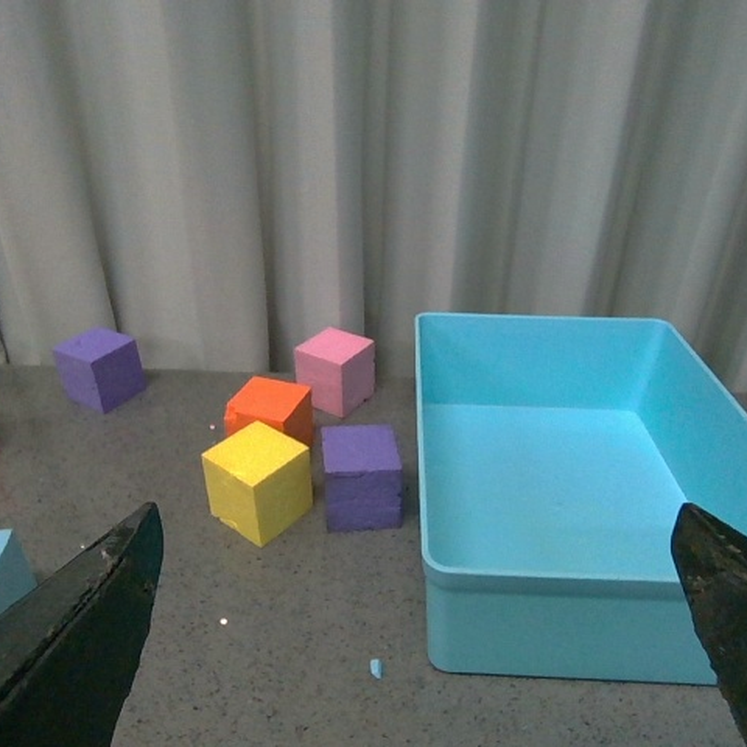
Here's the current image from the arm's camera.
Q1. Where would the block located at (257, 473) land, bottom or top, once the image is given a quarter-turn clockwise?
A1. Top.

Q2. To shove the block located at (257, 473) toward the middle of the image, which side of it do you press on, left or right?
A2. Left.

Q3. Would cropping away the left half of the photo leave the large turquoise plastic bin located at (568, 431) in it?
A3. Yes.

